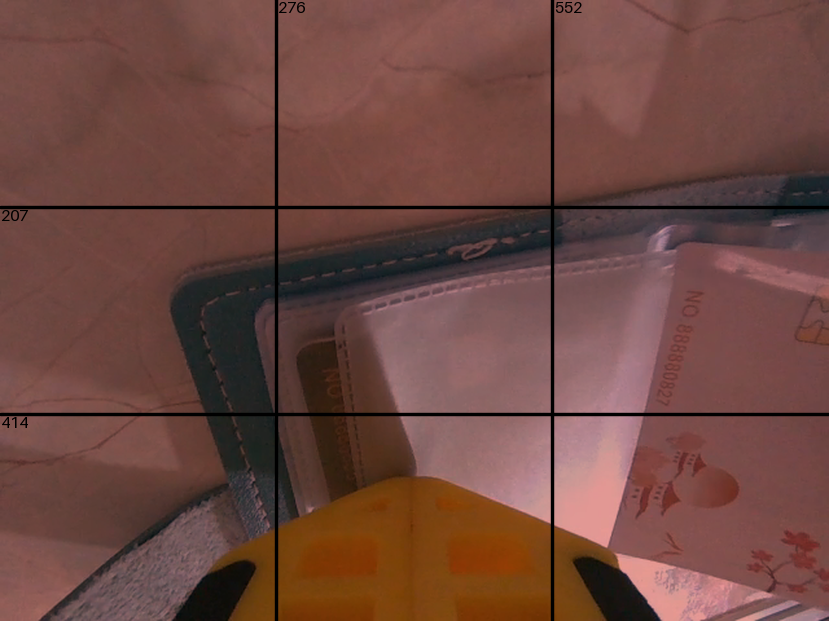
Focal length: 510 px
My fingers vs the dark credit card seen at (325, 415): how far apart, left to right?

left 1.3 centimeters

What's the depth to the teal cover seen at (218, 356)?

7.0 centimeters

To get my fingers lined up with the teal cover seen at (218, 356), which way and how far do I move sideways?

left 2.7 centimeters

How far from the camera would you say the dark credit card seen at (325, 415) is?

7.8 centimeters

